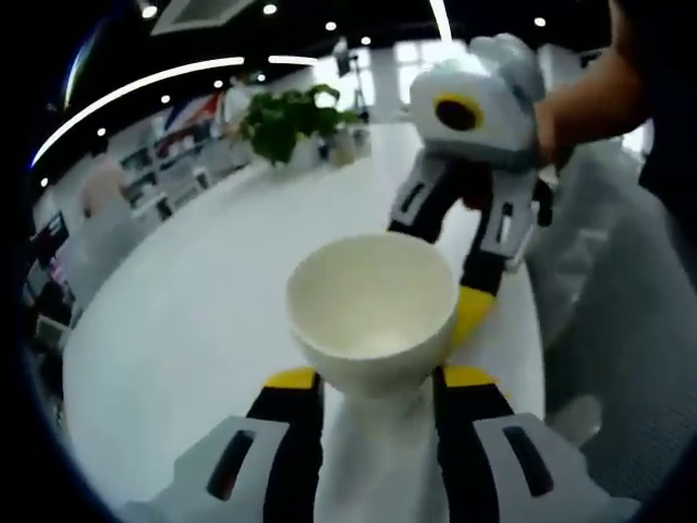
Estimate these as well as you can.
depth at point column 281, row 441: 5.2 centimeters
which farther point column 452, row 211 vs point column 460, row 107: point column 452, row 211
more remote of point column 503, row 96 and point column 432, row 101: point column 432, row 101
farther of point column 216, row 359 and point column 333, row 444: point column 216, row 359
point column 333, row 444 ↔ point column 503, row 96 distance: 24.0 centimeters
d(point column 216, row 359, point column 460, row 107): 29.7 centimeters
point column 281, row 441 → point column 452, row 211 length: 37.1 centimeters
